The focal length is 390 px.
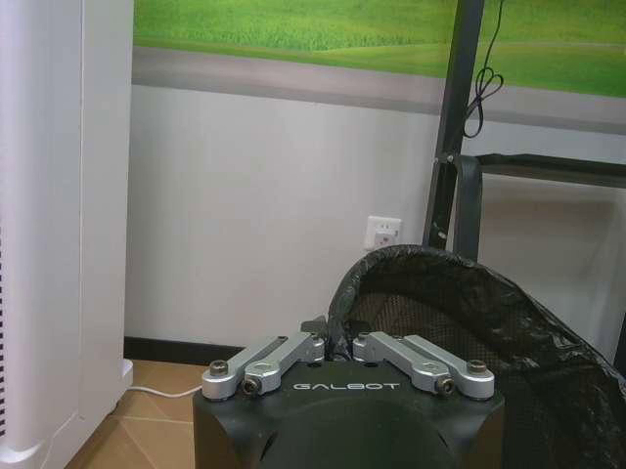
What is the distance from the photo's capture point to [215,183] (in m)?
0.937

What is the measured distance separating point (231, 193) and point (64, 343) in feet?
1.663

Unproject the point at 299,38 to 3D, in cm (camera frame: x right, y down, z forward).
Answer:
(-3.5, -46.5, 88.6)

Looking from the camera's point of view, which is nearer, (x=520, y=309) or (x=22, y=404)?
(x=520, y=309)

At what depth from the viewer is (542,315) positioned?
10.50 inches

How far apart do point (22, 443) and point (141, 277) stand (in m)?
0.527

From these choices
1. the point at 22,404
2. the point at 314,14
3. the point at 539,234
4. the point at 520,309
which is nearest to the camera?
the point at 520,309

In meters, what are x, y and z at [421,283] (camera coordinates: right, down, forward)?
(0.078, 0.033, 0.284)

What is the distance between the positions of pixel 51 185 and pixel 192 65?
54.2 cm

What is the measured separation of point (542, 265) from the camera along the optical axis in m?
0.982

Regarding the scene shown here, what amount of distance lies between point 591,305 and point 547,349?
0.937m

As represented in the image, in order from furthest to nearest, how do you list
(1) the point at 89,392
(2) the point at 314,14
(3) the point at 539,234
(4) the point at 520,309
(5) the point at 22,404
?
(3) the point at 539,234 > (2) the point at 314,14 > (1) the point at 89,392 > (5) the point at 22,404 > (4) the point at 520,309

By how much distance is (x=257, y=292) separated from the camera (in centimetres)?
98.3

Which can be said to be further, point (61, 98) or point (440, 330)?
point (61, 98)

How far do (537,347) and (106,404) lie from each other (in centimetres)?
70.7

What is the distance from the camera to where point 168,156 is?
3.034 feet

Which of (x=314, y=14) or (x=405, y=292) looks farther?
(x=314, y=14)

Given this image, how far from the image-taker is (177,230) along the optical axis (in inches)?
37.59

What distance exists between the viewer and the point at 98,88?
1.824 ft

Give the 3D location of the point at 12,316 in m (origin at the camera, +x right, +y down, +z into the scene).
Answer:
(-0.353, 0.089, 0.444)

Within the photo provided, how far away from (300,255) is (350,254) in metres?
0.125

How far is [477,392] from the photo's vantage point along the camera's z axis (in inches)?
5.12

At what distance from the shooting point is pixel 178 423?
77.2 centimetres
